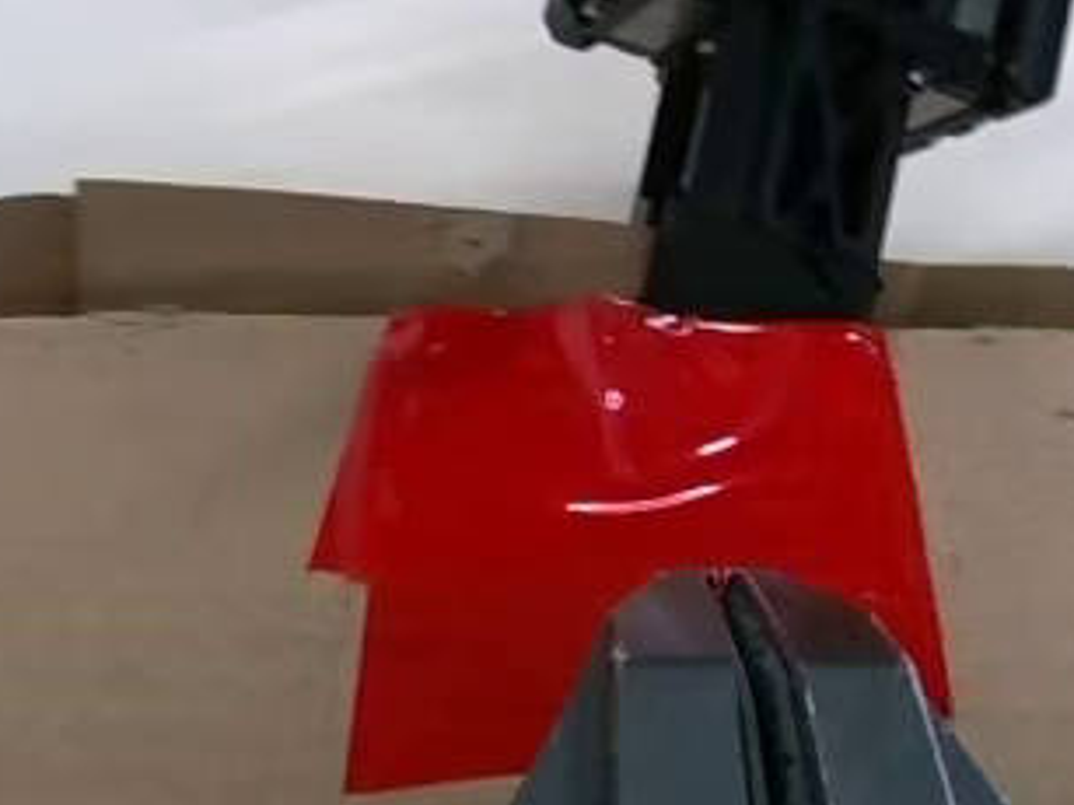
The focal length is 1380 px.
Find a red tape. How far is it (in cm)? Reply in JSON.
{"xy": [554, 456], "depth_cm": 12.3}
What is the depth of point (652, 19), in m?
0.167
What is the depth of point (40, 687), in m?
0.107
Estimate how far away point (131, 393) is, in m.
0.127
